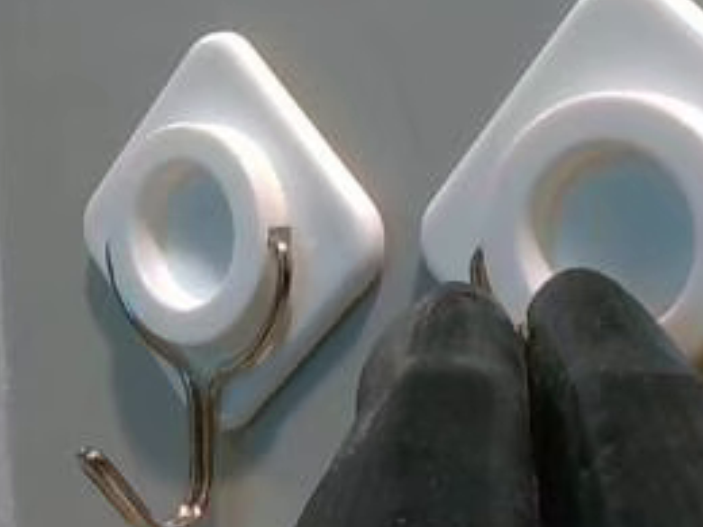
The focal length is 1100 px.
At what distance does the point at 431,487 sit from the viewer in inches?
2.63

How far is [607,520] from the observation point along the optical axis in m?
0.064

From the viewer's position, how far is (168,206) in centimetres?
16.7

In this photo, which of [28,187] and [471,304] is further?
[28,187]

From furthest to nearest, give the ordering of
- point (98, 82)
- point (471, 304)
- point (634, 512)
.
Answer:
point (98, 82)
point (471, 304)
point (634, 512)

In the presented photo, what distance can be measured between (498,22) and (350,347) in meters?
0.047

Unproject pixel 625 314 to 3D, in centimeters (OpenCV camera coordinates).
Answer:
(2.5, 0.5, 10.0)

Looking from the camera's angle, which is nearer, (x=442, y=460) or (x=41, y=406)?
(x=442, y=460)

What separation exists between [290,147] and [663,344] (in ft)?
0.230

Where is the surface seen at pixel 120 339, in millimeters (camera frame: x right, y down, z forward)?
(-37, 12, 180)

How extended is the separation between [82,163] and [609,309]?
4.34 inches

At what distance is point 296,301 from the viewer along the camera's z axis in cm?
15.2

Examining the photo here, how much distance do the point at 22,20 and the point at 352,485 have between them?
0.483 feet

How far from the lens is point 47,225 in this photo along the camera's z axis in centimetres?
19.1

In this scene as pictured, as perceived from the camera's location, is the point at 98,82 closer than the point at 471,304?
No

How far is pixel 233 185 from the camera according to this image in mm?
153

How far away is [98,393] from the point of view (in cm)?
18.3

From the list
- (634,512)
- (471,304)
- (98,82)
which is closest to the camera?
(634,512)

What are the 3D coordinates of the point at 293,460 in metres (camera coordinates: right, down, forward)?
(-0.008, 0.028, 0.155)

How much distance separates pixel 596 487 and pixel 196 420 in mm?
107

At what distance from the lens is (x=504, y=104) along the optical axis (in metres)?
0.130

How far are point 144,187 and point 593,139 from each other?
7.5cm

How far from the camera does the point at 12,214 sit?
0.649 feet
